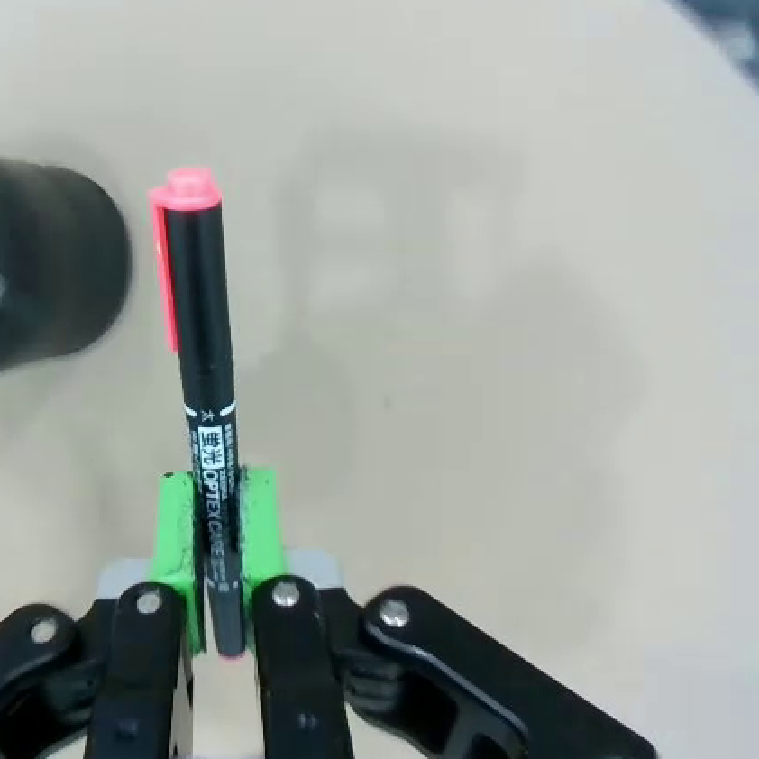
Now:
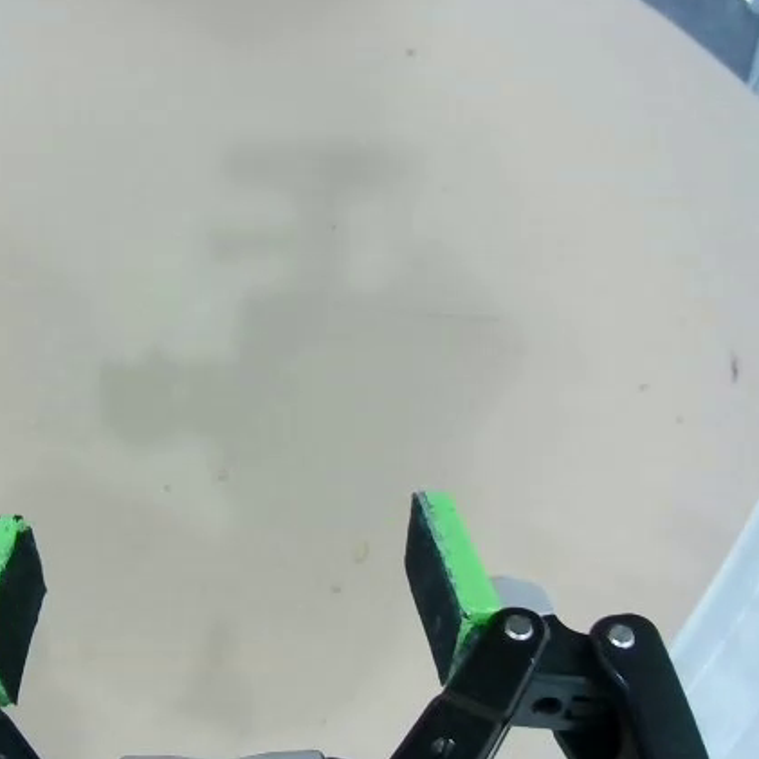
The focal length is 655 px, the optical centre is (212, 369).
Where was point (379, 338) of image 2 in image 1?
[663, 687]
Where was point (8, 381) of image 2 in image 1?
hidden
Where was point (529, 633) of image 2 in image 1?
on the gripper
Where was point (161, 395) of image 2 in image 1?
hidden
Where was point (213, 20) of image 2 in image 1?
[670, 368]
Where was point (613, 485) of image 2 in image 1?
out of view
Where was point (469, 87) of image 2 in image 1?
out of view
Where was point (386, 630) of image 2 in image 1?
out of view
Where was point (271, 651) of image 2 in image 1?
out of view
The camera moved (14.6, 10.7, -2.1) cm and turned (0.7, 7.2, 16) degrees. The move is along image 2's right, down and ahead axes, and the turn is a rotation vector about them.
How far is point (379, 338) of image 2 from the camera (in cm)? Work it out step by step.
Match in image 1: (663, 687)
Lens distortion: too large to triangulate
Estimated depth ~ 28.0 cm
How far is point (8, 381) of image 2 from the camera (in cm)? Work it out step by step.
Match in image 1: hidden, so can't triangulate
Estimated depth ~ 29.3 cm
